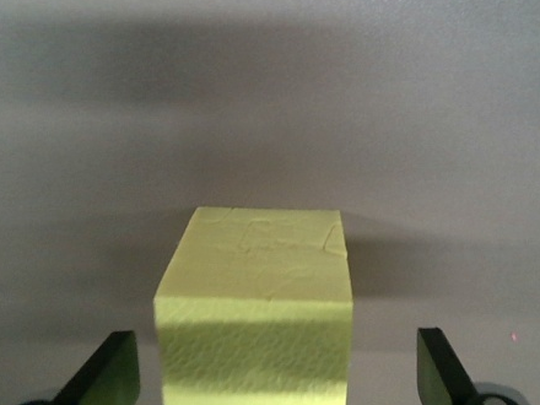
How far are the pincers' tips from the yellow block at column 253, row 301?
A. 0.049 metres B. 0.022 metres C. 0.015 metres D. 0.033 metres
D. 0.033 metres
